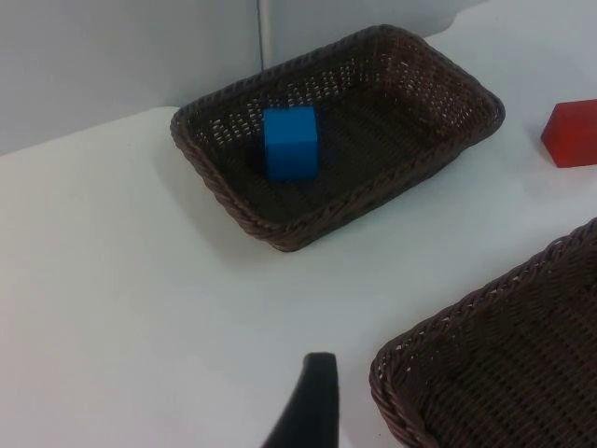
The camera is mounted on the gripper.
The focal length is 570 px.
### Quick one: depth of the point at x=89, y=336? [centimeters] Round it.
~49 centimeters

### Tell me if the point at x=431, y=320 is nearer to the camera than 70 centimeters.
yes

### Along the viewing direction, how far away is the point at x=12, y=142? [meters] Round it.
~0.61 meters

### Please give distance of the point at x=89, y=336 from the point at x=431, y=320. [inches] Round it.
~11 inches

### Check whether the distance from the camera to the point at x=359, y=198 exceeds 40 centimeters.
yes

